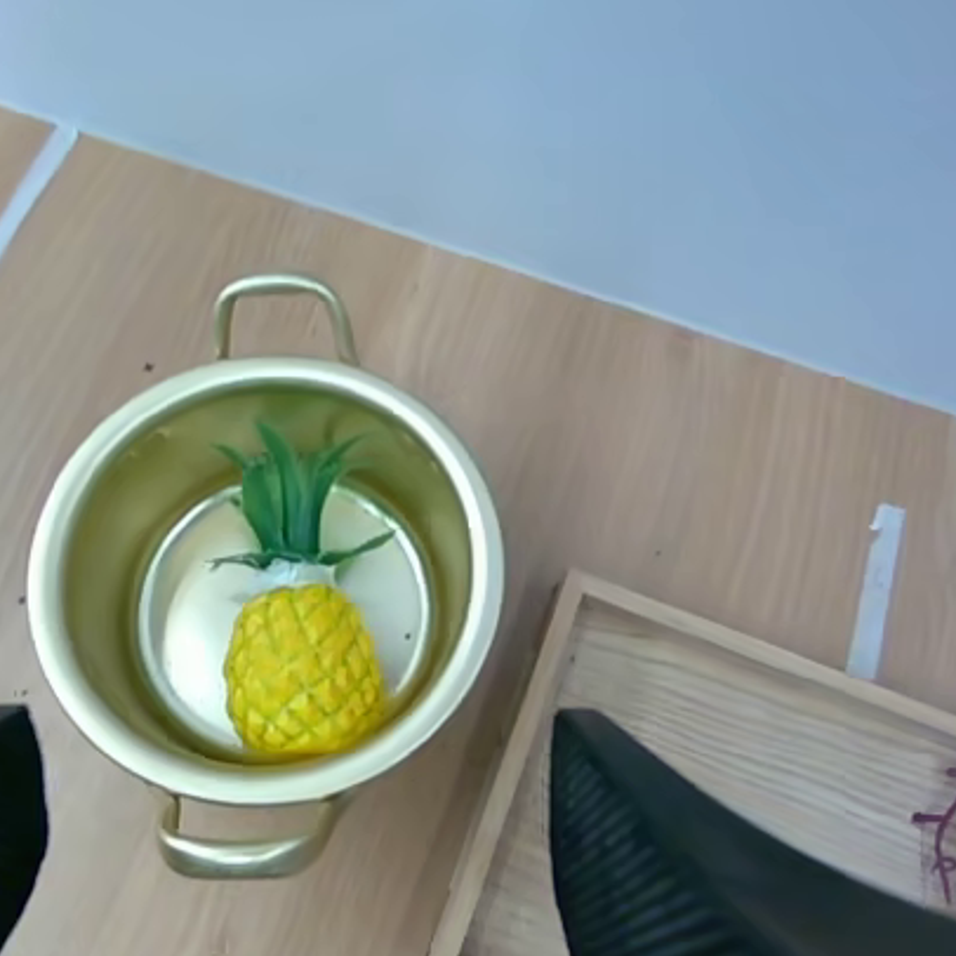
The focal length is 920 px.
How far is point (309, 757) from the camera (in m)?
0.32
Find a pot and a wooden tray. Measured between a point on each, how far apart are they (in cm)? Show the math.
Pot: at (128, 608), depth ≈ 37.2 cm
Wooden tray: at (820, 754), depth ≈ 35.7 cm
Difference in the image plane ≈ 28.2 cm
Depth difference = 37.2 − 35.7 = 1.5 cm
Total distance = √(difference in the image plane² + depth difference²) = √(28.2² + 1.5²) = 28.2 cm
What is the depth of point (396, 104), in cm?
38.8
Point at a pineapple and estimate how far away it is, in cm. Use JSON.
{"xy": [302, 665], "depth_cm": 31.8}
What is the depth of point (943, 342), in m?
0.39
